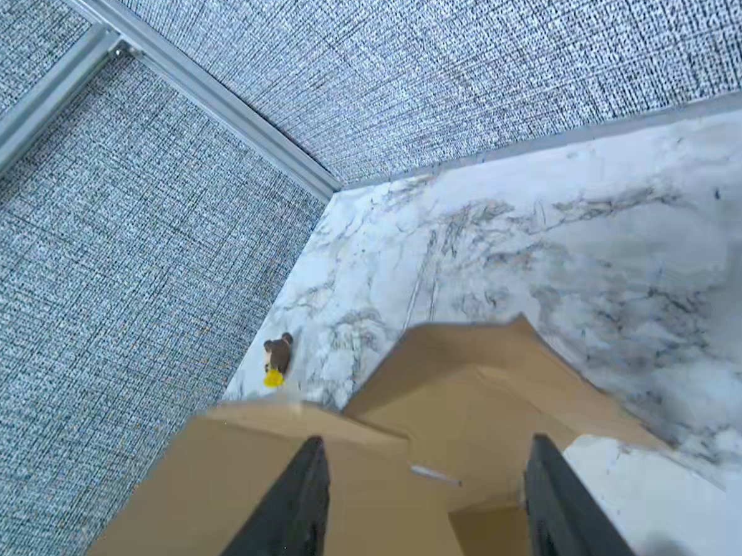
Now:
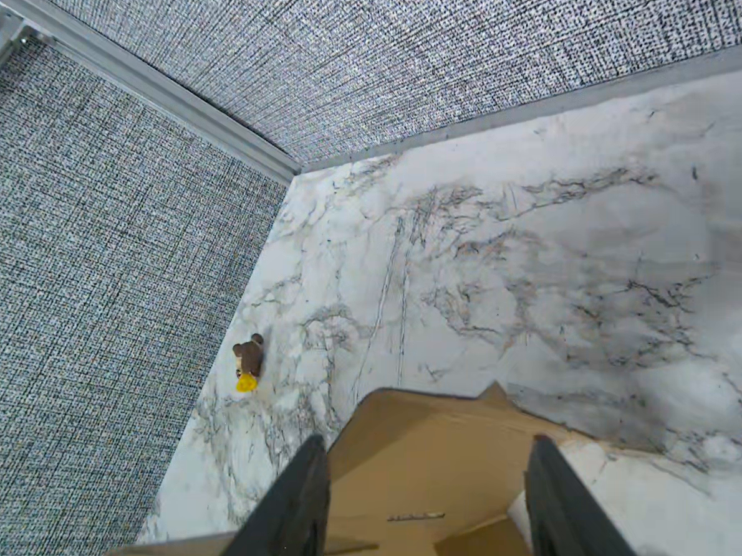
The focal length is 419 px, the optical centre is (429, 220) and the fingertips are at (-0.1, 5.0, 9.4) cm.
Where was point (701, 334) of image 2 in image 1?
[717, 337]
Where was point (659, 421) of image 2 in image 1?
[673, 416]
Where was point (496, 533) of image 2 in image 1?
[509, 517]
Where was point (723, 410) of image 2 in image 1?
[736, 406]
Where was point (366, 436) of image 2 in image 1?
[397, 377]
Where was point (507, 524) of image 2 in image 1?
[519, 512]
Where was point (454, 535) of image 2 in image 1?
[470, 509]
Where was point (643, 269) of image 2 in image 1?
[664, 279]
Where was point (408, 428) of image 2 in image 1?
[439, 374]
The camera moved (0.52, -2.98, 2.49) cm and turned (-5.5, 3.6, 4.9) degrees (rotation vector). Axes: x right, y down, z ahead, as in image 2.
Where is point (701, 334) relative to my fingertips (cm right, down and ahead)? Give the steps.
Match in image 1: (717, 337)
Lens distortion: small
Without the rotation = (717, 337) rotated by (5.5, -3.6, -4.9) degrees = (682, 269)
Shift in y = 269 - 334 = -65 px
Pixels from centre = 269 - 220 = 49 px
Depth = (focal length · move down - pixels from centre · move ahead) / shift = (419 · (-2.98) - 49 · 2.49) / (-65) = (-1248.62 - 122.01) / (-65) = -1370.63 / (-65) = 21.1 cm
Right of the camera ≈ 13.8 cm
Down from the camera ≈ 5.4 cm
From the fingertips = (right, down, depth) - fingertips = (13.8, 5.4, 21.1) - (-0.1, 5.0, 9.4) = (13.9, 0.4, 11.7) cm
Between the fingers? no
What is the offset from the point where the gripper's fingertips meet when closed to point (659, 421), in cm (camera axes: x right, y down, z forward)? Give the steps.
Match in image 1: (673, 416)
Lens distortion: small
Without the rotation = (673, 416) rotated by (5.5, -3.6, -4.9) degrees = (644, 345)
Shift in y = 345 - 421 = -76 px
Pixels from centre = 345 - 220 = 125 px
Depth = (focal length · move down - pixels from centre · move ahead) / shift = (419 · (-2.98) - 125 · 2.49) / (-76) = (-1248.62 - 311.25) / (-76) = -1559.87 / (-76) = 20.5 cm
Right of the camera ≈ 11.3 cm
Down from the camera ≈ 9.2 cm
From the fingertips = (right, down, depth) - fingertips = (11.3, 9.2, 20.5) - (-0.1, 5.0, 9.4) = (11.4, 4.2, 11.1) cm
Between the fingers? no
